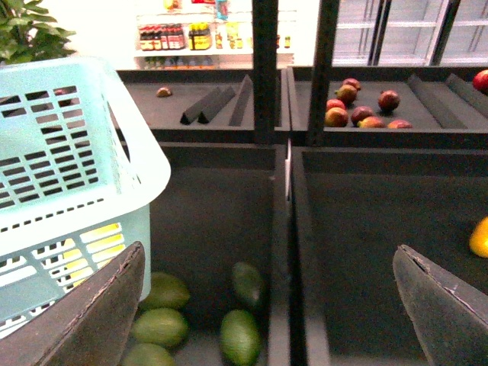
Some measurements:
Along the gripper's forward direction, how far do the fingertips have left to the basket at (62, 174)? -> About 29.3 centimetres
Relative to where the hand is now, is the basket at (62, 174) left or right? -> Left
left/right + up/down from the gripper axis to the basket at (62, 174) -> Left 26.2 centimetres, down 12.5 centimetres
